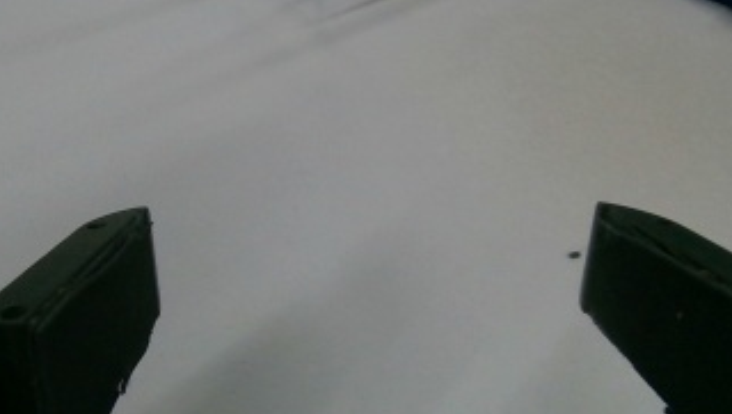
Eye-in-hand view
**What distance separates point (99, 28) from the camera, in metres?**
About 0.207 m.

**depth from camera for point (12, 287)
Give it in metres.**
About 0.063 m.

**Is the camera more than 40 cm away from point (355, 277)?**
No.

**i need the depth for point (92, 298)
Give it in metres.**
About 0.068 m.

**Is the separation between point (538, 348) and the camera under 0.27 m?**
Yes.

